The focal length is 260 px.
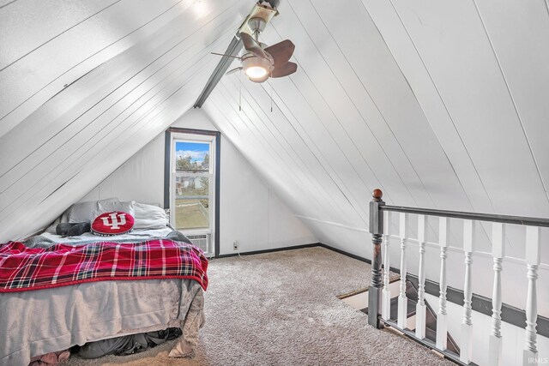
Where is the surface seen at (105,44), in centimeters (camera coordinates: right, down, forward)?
(-51, -42, 78)

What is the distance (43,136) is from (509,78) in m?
1.98

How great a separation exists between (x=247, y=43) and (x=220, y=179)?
9.22 ft

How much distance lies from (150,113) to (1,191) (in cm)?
126

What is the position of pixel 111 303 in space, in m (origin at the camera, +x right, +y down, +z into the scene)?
(-0.99, 0.73, 1.58)

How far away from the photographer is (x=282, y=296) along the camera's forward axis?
2.63 meters

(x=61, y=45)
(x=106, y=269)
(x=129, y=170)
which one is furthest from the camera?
(x=129, y=170)

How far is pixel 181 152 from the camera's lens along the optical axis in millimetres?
3949

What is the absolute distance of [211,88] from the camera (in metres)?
3.02

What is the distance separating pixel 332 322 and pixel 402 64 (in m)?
1.93

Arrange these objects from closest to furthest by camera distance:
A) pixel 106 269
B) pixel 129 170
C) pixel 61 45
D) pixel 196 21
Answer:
pixel 61 45, pixel 196 21, pixel 106 269, pixel 129 170

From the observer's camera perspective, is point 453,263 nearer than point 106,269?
No

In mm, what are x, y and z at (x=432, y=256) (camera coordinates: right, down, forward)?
(1591, 742, 2609)

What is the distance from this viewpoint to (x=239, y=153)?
13.8ft

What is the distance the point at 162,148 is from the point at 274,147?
1.72 m

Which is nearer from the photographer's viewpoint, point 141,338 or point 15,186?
point 15,186

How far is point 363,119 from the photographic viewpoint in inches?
73.9

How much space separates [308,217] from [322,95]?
2541mm

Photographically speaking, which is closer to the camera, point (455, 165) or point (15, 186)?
point (15, 186)

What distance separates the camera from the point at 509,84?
3.82 feet

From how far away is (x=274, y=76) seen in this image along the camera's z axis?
184 centimetres

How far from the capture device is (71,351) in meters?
1.68

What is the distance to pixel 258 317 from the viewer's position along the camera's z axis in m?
2.19
